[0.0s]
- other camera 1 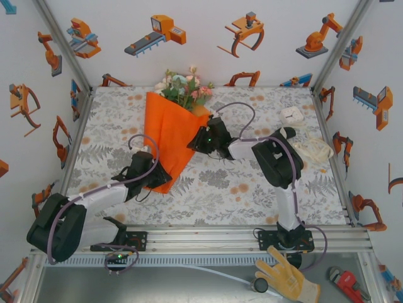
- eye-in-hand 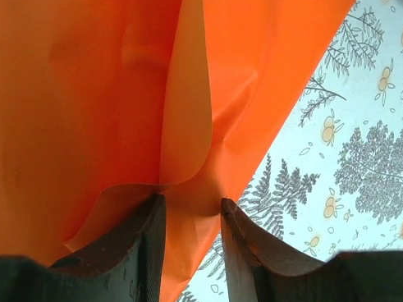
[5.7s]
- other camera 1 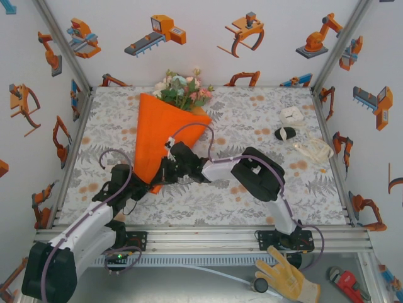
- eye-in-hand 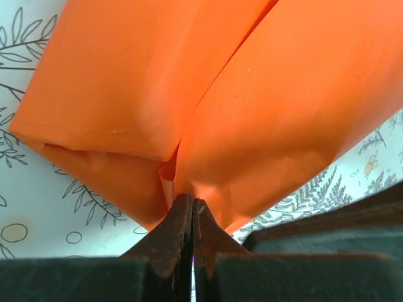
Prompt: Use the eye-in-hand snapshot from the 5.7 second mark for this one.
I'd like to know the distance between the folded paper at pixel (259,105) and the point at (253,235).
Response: roughly 5.8 centimetres

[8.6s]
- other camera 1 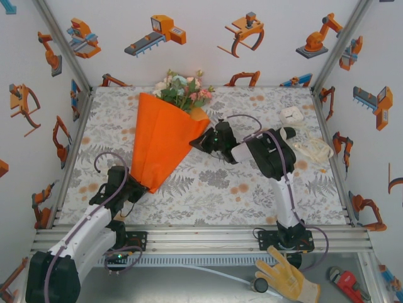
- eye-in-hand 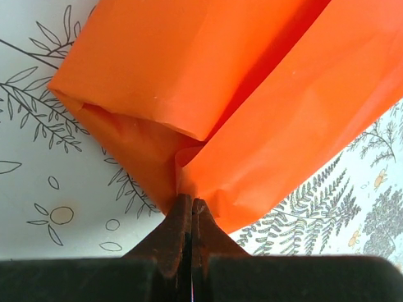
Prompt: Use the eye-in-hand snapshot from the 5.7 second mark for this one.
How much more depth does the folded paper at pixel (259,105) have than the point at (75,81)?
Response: roughly 4.4 centimetres

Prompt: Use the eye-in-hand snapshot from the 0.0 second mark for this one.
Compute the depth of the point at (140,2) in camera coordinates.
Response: roughly 12.0 centimetres

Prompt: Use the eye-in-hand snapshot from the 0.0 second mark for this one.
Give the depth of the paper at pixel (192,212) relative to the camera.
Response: roughly 15.1 centimetres

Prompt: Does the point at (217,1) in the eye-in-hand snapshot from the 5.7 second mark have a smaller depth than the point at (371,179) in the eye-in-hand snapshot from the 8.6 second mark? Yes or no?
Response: yes

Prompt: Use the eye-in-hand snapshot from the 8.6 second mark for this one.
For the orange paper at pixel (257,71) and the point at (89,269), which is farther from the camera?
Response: the orange paper at pixel (257,71)

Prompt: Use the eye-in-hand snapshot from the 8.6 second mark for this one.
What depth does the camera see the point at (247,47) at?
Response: roughly 13.9 centimetres

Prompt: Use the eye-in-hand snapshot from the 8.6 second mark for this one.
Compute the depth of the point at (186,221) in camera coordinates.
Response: roughly 10.9 centimetres

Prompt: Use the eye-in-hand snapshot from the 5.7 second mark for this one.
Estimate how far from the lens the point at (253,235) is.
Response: roughly 12.6 centimetres

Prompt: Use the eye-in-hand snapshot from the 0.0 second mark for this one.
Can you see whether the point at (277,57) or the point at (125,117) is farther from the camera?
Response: the point at (277,57)

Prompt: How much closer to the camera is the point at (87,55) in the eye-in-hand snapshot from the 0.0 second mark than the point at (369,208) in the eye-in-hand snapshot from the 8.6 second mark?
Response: 17.1 centimetres

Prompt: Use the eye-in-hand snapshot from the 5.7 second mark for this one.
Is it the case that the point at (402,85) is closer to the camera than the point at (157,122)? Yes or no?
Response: no

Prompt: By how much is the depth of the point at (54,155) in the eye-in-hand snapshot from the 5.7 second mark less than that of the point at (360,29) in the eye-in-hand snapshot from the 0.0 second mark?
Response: 9.3 centimetres

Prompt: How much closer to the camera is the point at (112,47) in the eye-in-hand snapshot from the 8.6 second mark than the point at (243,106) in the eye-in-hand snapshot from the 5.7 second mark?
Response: 3.8 centimetres

